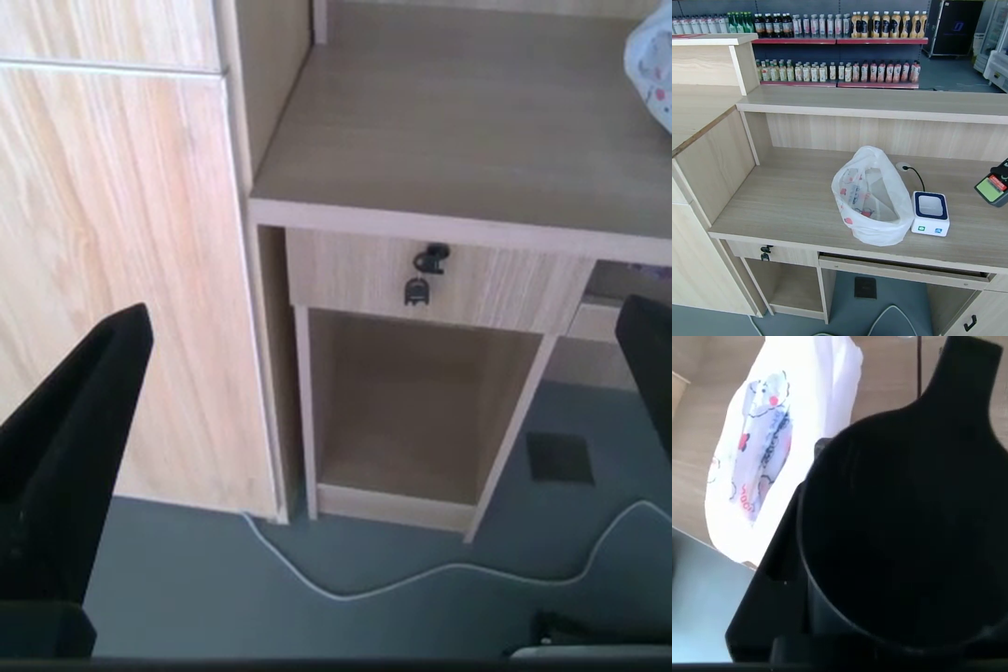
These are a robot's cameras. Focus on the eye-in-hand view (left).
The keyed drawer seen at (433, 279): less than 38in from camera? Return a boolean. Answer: true
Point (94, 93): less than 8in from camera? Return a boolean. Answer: false
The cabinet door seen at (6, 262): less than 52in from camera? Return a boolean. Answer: true
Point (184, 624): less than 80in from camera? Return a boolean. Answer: true
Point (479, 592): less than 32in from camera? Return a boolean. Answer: false
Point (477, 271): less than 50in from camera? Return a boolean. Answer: true
